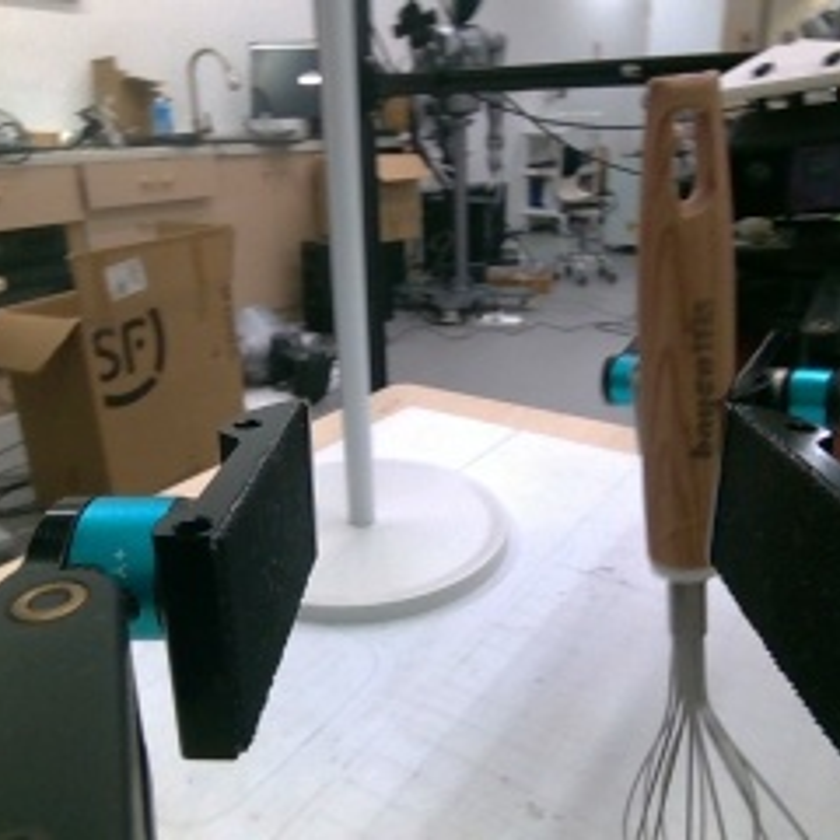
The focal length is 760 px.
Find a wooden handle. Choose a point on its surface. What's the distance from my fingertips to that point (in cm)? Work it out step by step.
Where the fingertips would meet: pixel (506, 468), depth ≈ 11.4 cm
Wooden handle: pixel (684, 267), depth ≈ 17.1 cm
Ahead = object depth - fingertip depth = 17.1 - 11.4 = 5.7 cm
Right of the fingertips ≈ 4.5 cm
Down from the fingertips ≈ -4.2 cm
Total distance = √(ahead² + right² + down²) = √(5.7² + 4.5² + (-4.2)²) = 8.4 cm
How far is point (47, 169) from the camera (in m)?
2.550
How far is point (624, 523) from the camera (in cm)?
55.6
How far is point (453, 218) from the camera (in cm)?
361.7
